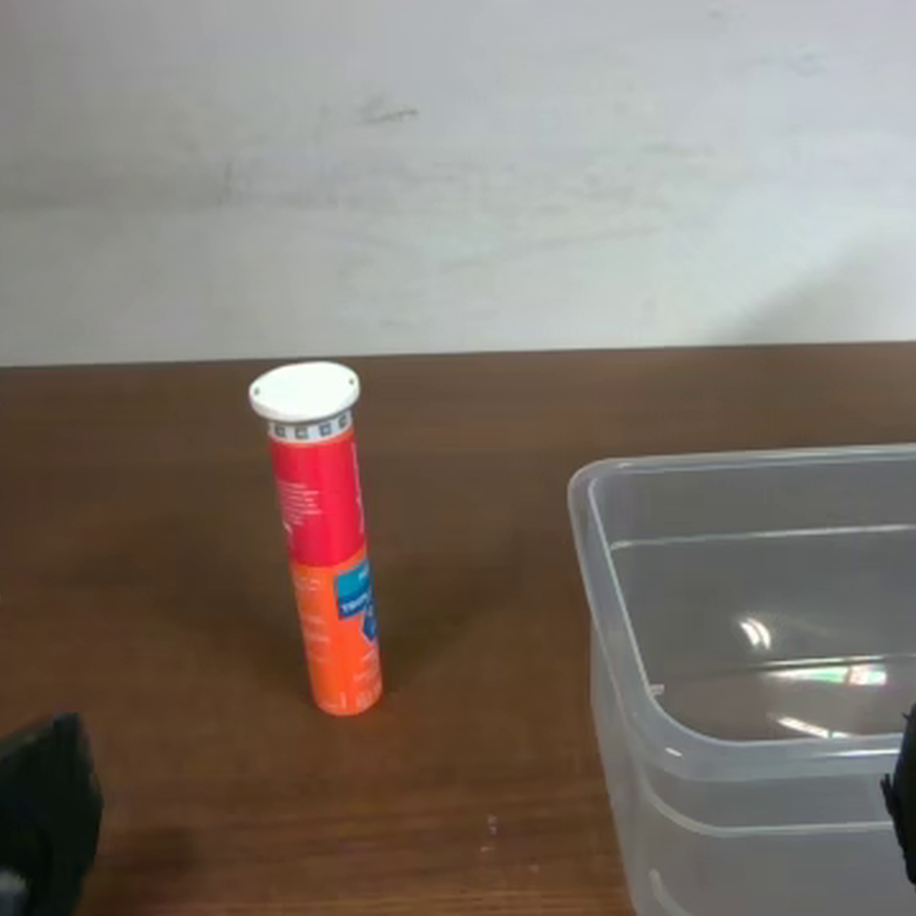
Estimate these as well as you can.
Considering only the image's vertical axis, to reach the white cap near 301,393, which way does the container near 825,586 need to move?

up

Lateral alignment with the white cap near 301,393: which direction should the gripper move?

left

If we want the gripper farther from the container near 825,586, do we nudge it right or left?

left

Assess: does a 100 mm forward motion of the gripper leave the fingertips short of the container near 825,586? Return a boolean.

true

